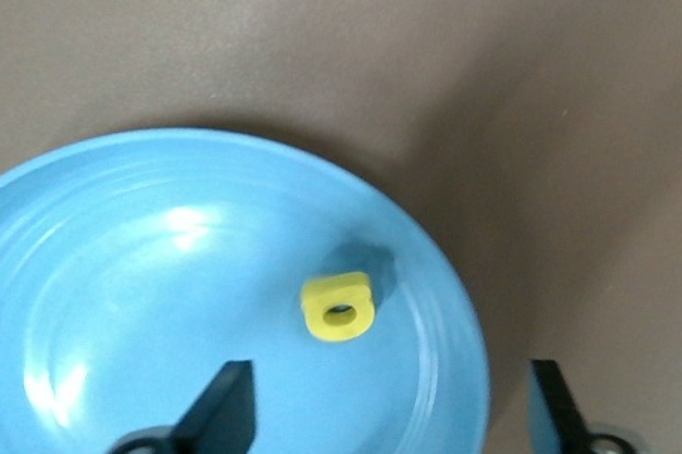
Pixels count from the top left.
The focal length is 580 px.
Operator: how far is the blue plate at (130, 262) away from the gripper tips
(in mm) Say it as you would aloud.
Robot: One hundred four millimetres.
